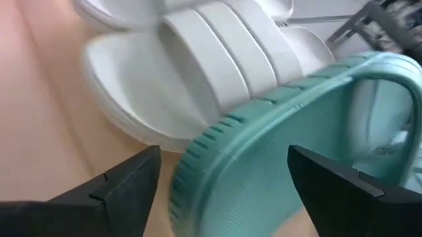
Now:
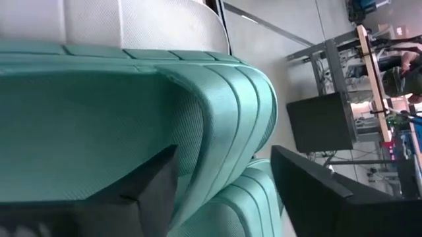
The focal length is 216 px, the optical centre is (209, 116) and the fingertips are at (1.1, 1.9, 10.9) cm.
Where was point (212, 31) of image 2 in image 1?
[309, 42]
